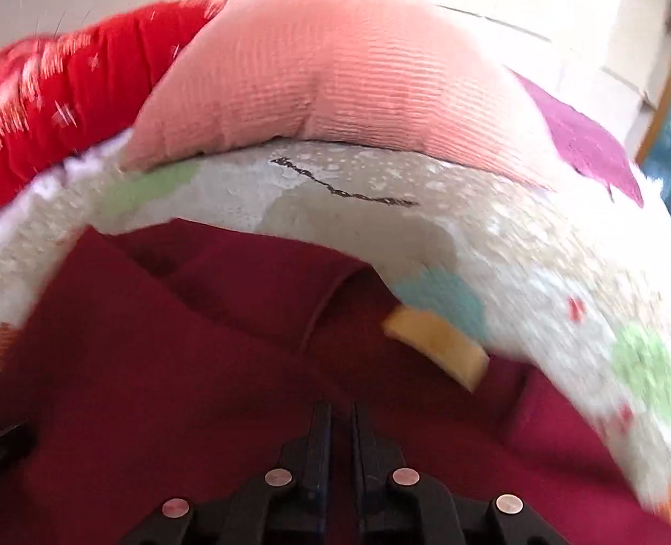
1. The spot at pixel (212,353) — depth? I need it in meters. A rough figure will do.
Estimated at 0.13m.
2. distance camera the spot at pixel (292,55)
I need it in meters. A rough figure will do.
It's 0.21m away.
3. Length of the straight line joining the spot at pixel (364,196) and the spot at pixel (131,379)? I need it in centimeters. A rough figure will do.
Just about 18cm.
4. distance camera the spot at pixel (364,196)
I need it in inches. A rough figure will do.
It's about 9in away.
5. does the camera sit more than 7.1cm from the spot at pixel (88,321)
yes
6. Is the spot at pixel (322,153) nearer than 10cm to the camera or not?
no
